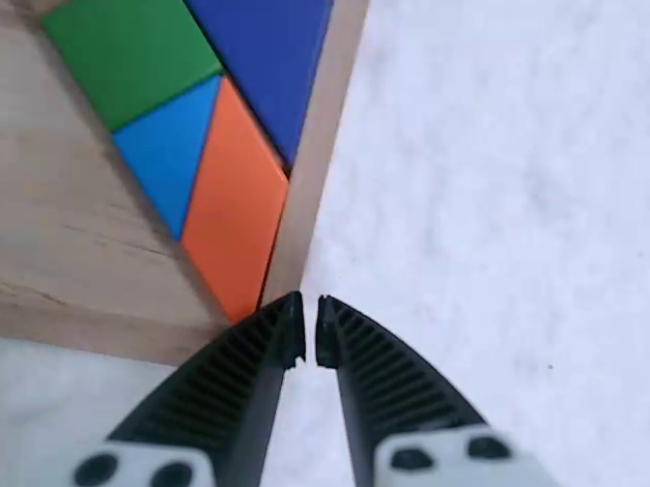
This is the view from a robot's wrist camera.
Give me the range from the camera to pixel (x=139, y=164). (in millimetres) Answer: 126
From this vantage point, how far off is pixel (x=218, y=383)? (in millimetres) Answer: 96
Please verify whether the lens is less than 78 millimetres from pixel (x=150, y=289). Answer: No
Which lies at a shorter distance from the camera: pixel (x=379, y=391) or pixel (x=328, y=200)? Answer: pixel (x=379, y=391)
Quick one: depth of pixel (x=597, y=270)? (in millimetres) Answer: 139
